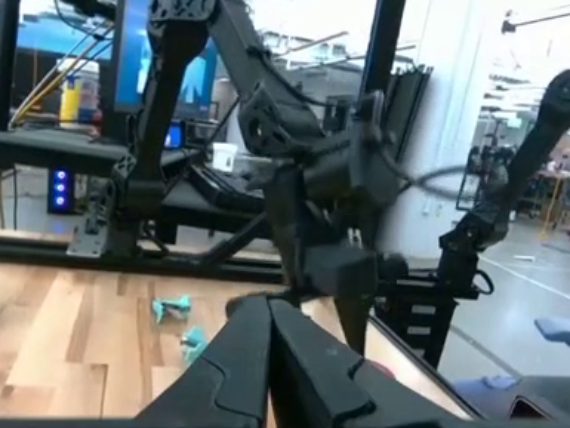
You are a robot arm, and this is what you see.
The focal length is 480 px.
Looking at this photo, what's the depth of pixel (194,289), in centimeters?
70 cm
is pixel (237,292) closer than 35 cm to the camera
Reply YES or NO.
NO
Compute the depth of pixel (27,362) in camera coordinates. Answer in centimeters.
41 cm
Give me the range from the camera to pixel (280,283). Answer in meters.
0.82 m
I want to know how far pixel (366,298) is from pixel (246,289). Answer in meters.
0.31 m
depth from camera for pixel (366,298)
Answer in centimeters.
48 cm
